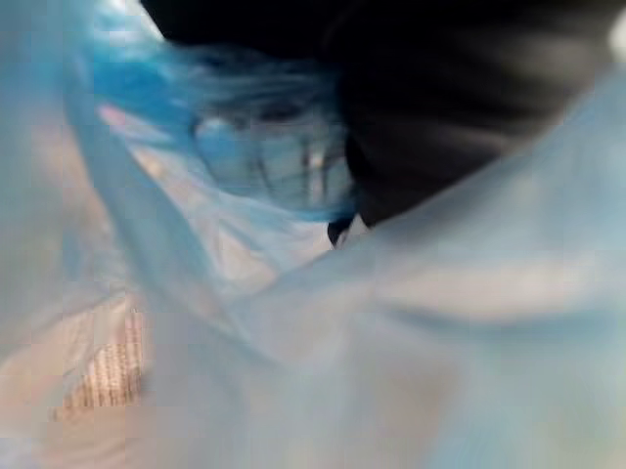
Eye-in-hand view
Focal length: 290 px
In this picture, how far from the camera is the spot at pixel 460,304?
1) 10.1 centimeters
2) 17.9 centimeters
1) 10.1 centimeters
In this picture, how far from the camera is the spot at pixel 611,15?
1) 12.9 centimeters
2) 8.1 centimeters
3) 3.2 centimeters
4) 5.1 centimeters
4) 5.1 centimeters
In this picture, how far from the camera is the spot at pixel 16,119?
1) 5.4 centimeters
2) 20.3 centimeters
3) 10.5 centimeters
3) 10.5 centimeters
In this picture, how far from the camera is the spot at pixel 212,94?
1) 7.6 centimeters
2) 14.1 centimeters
1) 7.6 centimeters
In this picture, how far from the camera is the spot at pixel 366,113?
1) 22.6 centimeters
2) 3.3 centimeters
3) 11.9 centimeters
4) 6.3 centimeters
4) 6.3 centimeters
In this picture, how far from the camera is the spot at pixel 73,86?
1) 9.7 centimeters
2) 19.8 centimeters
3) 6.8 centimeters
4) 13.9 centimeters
1) 9.7 centimeters
